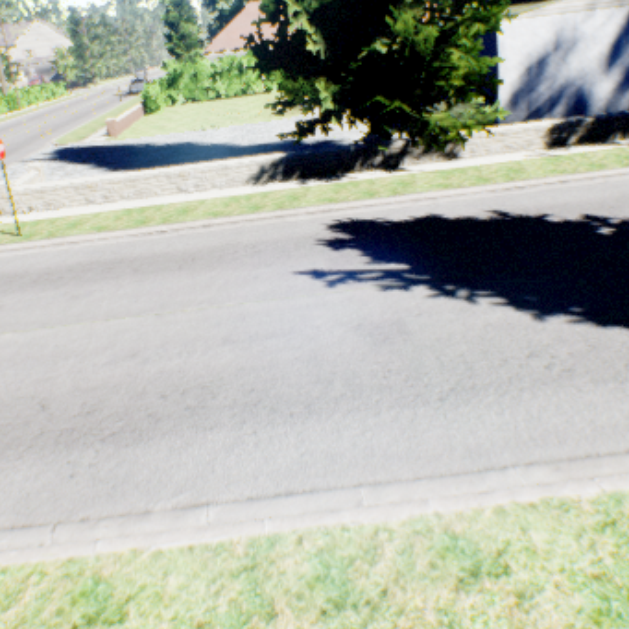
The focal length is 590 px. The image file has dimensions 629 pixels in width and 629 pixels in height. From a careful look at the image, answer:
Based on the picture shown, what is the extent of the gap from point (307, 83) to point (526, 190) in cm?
665

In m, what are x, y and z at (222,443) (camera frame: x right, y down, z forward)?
(-0.95, 1.25, 6.16)

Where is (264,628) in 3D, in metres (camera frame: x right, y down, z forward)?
(-0.36, 2.01, 4.28)

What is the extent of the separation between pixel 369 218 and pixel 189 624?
30.4 feet

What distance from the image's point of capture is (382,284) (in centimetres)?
929

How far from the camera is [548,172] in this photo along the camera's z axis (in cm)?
1402

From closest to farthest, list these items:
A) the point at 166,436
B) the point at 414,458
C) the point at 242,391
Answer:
the point at 414,458
the point at 166,436
the point at 242,391

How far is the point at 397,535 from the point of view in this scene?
193 inches

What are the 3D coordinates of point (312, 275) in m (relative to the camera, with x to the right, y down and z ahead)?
(-0.06, -0.70, 9.83)

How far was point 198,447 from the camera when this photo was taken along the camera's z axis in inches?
241

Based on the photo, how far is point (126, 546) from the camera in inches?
194

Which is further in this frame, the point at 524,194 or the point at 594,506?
the point at 524,194

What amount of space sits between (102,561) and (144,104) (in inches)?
1451

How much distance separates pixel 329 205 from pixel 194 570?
9.57 meters

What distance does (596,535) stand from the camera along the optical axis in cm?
483

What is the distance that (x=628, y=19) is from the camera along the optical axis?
18466 millimetres

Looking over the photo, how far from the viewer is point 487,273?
9357 mm

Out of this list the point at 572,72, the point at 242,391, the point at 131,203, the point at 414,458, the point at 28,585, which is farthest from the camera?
the point at 572,72

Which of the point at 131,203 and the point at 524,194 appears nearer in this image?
the point at 524,194

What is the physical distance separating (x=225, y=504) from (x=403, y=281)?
4.96 m

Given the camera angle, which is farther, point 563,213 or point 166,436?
point 563,213

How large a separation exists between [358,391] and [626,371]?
9.26 ft

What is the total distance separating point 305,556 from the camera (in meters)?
4.77
